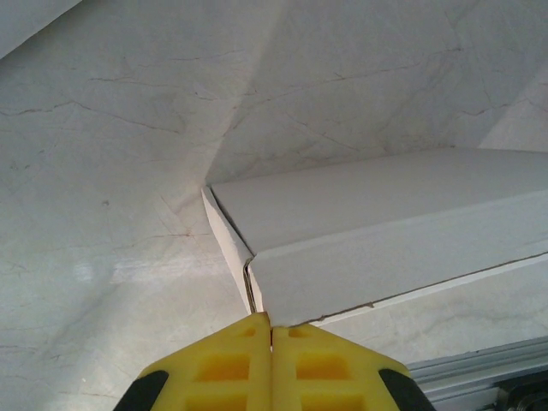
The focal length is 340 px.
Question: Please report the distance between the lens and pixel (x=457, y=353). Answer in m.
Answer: 0.336 meters.

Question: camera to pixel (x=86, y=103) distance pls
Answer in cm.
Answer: 18.9 centimeters.

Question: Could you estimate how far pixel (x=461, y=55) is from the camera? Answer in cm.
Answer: 24.6 centimeters.

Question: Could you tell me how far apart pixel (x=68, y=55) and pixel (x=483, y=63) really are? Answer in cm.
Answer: 28.3 centimeters.

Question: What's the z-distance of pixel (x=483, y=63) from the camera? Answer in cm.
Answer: 25.3 centimeters.

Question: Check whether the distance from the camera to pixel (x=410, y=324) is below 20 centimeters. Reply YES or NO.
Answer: NO.

